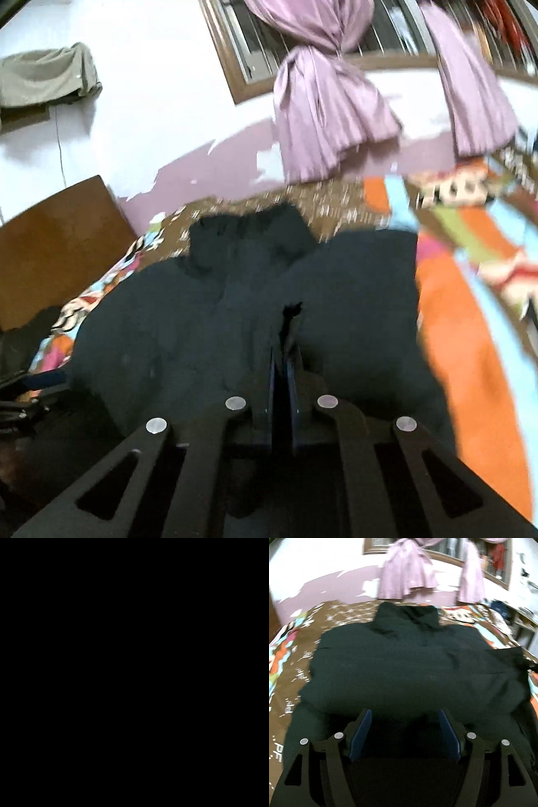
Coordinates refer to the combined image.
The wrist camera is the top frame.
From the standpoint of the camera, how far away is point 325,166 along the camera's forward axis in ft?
2.92

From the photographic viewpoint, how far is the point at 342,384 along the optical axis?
0.18 metres

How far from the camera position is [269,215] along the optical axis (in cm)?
42.6

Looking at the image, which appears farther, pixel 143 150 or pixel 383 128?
pixel 143 150

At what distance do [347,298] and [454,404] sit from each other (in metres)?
0.16

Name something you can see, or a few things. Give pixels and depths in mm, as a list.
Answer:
- bright cartoon-print blanket (490,351): 160 mm

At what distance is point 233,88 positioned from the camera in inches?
34.88

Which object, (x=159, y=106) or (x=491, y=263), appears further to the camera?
(x=159, y=106)

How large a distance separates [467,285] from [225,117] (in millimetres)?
1088

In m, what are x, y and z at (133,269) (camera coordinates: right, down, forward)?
(-0.483, -0.008, 0.820)

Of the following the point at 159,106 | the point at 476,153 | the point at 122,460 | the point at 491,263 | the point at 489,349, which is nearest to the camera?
the point at 122,460

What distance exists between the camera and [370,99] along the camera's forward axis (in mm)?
745

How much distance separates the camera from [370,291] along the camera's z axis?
0.25 metres

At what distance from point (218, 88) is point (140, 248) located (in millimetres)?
770

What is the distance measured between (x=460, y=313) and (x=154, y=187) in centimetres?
137.6

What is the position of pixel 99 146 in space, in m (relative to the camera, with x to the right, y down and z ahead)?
(-0.982, -0.734, 1.118)

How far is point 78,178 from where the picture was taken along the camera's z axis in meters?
1.04

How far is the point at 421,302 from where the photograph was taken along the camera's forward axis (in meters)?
0.25
